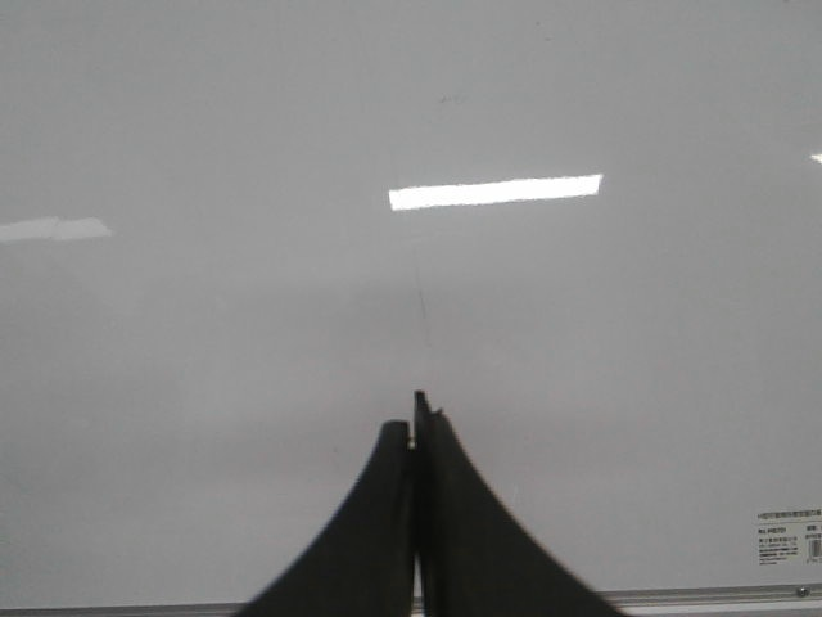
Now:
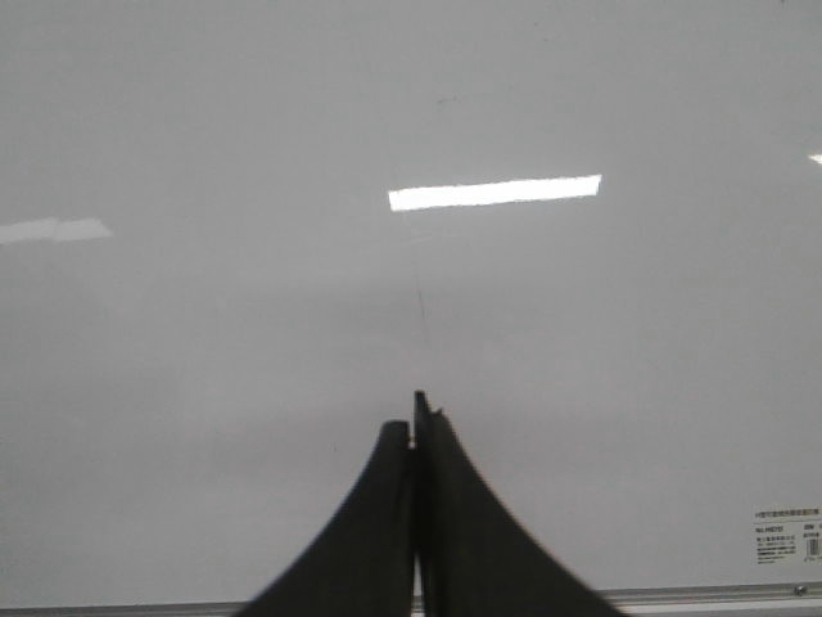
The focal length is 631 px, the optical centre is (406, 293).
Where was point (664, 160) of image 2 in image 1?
[665, 159]
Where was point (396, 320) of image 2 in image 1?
[396, 320]
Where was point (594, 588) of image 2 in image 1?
[595, 589]
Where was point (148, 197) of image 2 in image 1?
[147, 196]
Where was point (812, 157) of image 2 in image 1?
[813, 156]
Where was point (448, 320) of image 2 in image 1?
[449, 320]
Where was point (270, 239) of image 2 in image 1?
[270, 239]
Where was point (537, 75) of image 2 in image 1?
[538, 74]
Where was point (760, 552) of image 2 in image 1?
[762, 553]
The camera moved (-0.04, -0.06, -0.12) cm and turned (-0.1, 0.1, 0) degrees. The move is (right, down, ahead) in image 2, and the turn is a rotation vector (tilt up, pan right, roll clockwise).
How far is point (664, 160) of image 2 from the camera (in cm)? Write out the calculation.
Match in image 1: (665, 159)
Lens distortion: small
Corrected for the turn = (665, 159) rotated by (0.1, -0.1, 0) degrees = (664, 158)
Disparity in y = 158 - 160 = -2 px, too small to triangulate
Depth by eye ≈ 30.2 cm
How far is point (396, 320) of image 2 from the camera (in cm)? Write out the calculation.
Match in image 1: (396, 320)
Lens distortion: small
Corrected for the turn = (396, 320) rotated by (0.1, -0.1, 0) degrees = (395, 319)
Disparity in x = 395 - 396 = -1 px, too small to triangulate
Depth by eye ≈ 31.9 cm
